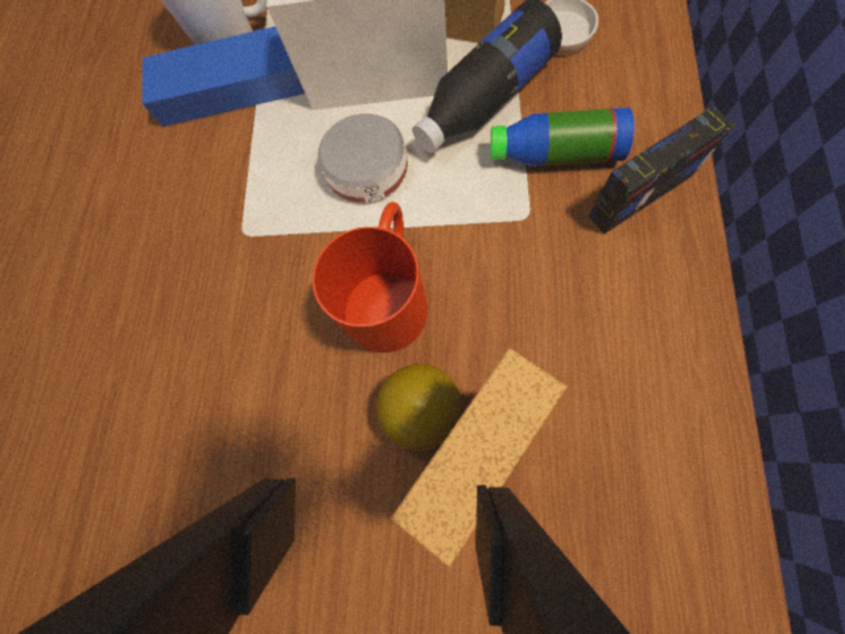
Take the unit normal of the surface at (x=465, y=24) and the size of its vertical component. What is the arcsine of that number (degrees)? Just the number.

0

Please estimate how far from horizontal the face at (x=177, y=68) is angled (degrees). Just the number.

0

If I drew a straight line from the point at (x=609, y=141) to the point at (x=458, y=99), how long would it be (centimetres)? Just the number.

14.1

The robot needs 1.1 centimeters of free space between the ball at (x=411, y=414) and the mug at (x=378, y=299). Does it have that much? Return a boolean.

true

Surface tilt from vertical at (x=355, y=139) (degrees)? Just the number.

90

